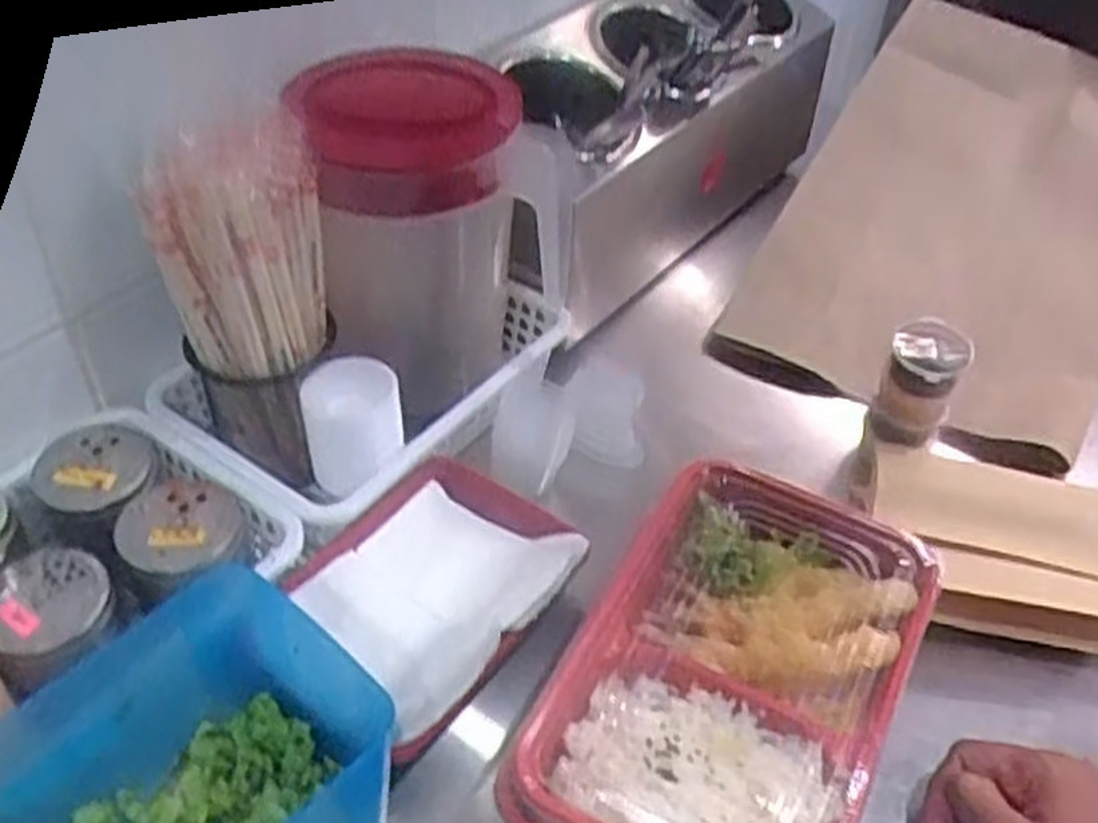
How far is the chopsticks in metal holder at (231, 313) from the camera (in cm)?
59.7
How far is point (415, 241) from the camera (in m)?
0.585
